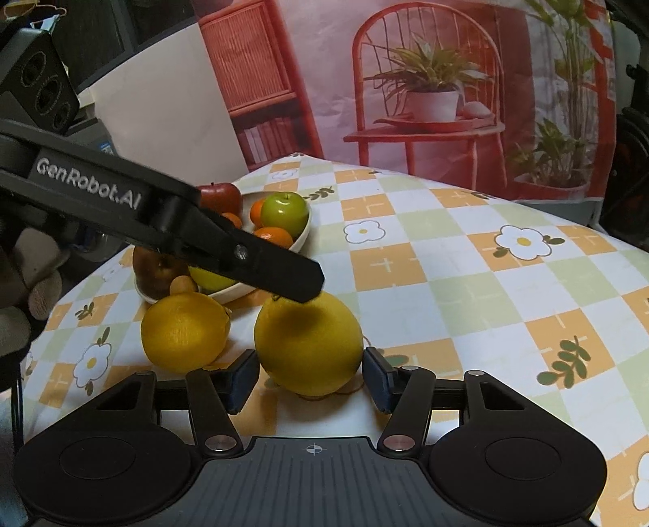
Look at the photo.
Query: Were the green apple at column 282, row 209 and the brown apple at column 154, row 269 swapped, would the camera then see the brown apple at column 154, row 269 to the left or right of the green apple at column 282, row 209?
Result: right
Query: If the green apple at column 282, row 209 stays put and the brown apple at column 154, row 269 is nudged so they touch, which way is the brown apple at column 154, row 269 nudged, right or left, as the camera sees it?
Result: right
